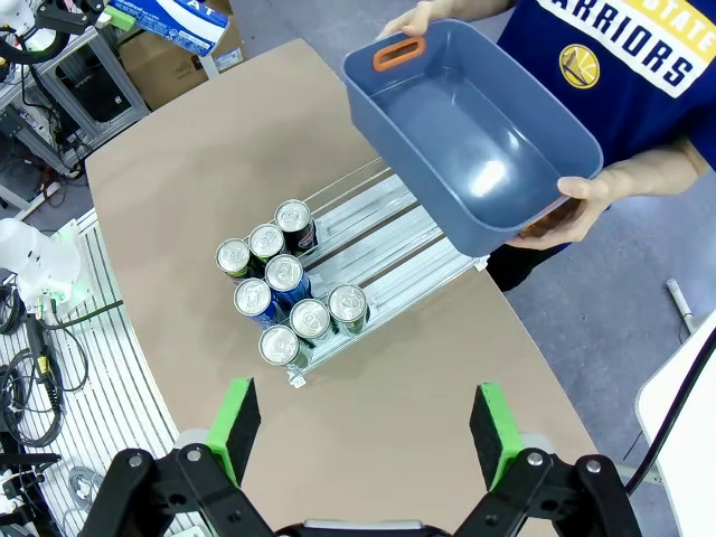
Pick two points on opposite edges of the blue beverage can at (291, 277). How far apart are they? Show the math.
True span ≈ 4.9 cm
Opposite edges: (272, 289), (304, 270)
Span in the image = sqrt((304 - 272)^2 + (289 - 270)^2) = 37 px
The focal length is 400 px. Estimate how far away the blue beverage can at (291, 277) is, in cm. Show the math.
Depth = focal length * true span / span in the image = 400 * 4.9 / 37 = 53.0 cm
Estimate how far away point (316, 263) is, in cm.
67.9
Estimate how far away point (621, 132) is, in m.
0.449
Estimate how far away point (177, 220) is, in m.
0.718
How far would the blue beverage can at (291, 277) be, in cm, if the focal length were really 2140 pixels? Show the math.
Depth = focal length * true span / span in the image = 2140 * 4.9 / 37 = 283.4 cm
